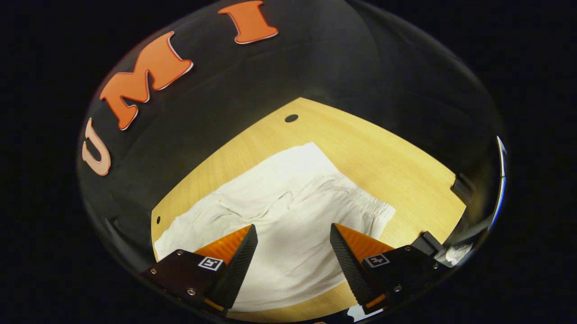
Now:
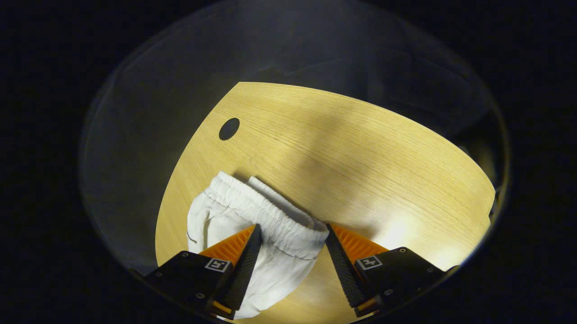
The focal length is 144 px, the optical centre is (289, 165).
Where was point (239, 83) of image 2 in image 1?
[300, 97]
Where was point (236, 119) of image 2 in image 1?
[296, 115]
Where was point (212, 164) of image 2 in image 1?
[278, 131]
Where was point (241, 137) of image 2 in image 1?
[298, 123]
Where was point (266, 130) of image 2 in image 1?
[312, 122]
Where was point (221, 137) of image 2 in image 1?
[285, 121]
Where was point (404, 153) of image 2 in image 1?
[373, 137]
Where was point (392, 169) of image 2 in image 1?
[365, 141]
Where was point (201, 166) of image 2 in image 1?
[268, 132]
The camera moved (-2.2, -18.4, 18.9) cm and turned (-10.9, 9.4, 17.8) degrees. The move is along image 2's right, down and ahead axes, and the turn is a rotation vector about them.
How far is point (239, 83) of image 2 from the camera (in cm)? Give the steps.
Same point in image 1: (300, 97)
Lens distortion: too large to triangulate
Depth by eye: about 34.6 cm
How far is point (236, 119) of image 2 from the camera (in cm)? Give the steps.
Same point in image 1: (296, 115)
Lens distortion: too large to triangulate
Depth by eye: about 26.7 cm
